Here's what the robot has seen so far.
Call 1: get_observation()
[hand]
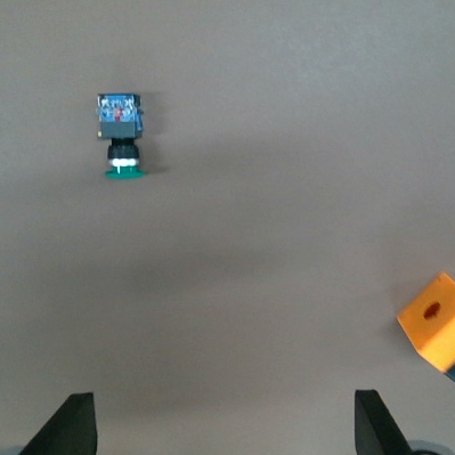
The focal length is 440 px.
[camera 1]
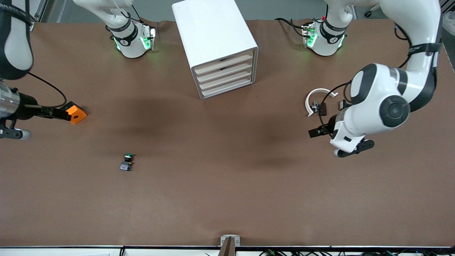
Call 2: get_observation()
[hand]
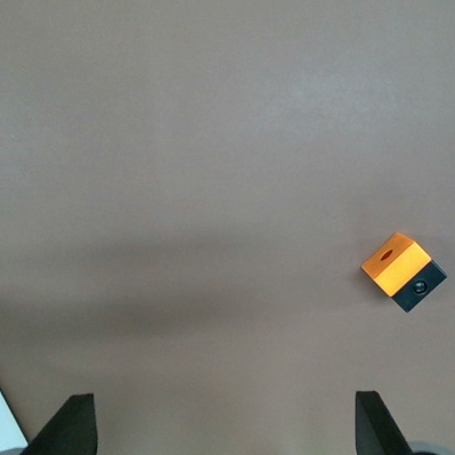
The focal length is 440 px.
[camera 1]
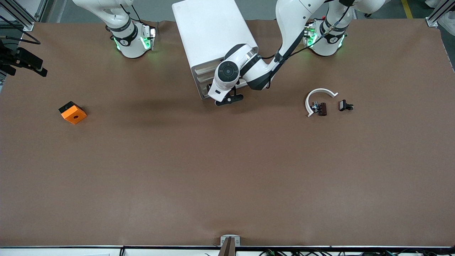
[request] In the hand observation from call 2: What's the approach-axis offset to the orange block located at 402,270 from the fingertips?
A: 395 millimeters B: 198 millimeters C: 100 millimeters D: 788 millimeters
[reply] A
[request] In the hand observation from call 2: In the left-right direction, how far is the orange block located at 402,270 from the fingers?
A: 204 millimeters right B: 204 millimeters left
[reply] A
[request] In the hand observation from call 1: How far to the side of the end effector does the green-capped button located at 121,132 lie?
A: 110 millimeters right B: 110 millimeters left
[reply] B
